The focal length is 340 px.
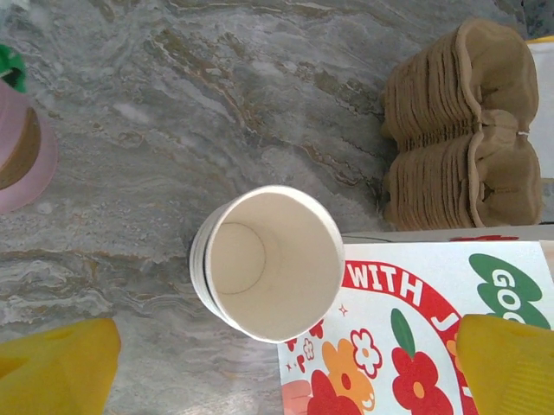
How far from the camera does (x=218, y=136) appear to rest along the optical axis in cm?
35.7

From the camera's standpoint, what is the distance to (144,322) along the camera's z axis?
0.310m

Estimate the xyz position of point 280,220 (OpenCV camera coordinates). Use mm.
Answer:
(0, 9, 252)

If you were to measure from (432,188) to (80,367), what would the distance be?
1.056 ft

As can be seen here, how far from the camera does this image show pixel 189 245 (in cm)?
33.3

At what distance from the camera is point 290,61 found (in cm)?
40.1

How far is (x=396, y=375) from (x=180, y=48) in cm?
35.1

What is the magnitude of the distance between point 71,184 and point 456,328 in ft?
1.025

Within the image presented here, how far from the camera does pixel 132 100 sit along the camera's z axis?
32.5 centimetres

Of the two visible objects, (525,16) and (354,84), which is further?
(525,16)

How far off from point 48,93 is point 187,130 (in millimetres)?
122

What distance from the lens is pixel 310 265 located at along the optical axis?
0.239 m

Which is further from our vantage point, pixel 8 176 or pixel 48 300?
pixel 48 300

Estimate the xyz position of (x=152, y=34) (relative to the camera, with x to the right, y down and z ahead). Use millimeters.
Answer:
(-130, -176, 340)

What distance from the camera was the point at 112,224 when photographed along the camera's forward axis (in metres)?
0.308

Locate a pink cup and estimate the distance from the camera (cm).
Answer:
(22, 147), 20.5 cm

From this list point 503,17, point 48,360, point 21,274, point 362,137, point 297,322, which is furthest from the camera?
point 503,17

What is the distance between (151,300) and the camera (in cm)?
31.4
